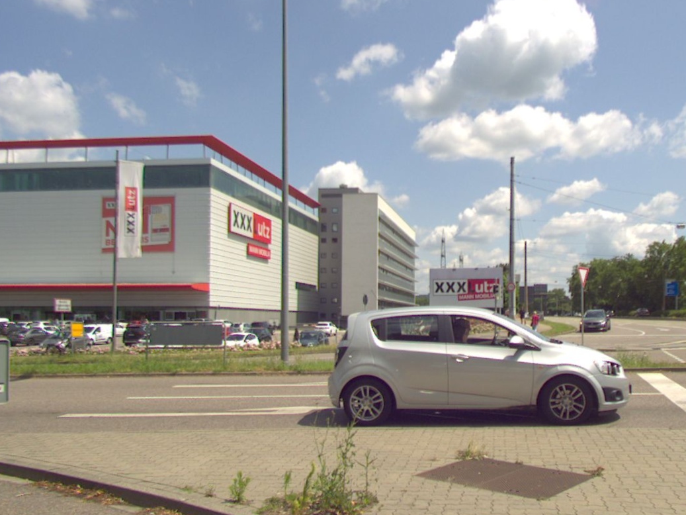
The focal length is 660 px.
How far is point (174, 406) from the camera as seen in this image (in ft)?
37.4

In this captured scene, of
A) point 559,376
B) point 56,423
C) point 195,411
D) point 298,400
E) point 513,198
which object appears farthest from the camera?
point 513,198

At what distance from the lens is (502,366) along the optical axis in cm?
791

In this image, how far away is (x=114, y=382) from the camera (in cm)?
1571

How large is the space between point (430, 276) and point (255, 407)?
61.9m

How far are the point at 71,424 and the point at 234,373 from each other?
227 inches

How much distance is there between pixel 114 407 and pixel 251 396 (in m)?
2.26

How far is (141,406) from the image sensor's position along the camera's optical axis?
1157cm

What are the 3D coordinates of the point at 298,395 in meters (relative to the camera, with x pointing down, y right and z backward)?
(2.43, -0.78, -11.94)

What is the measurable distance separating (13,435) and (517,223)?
39.8m

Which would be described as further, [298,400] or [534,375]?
[298,400]

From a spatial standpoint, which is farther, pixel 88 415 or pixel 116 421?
pixel 88 415

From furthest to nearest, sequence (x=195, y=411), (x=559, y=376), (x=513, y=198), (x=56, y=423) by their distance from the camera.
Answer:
(x=513, y=198), (x=195, y=411), (x=56, y=423), (x=559, y=376)

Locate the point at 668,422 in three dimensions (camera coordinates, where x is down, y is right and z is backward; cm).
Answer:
(202, 413, -783)

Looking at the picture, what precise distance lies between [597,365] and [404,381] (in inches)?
92.9

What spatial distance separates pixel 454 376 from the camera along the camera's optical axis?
316 inches

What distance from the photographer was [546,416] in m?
7.73

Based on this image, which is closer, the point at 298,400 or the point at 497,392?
the point at 497,392

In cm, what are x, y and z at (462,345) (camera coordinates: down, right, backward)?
(112, 158, -848)

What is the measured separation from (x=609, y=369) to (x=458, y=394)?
1.91 metres

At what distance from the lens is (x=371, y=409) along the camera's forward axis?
27.0ft

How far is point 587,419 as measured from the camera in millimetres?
7736

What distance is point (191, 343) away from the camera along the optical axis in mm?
17106
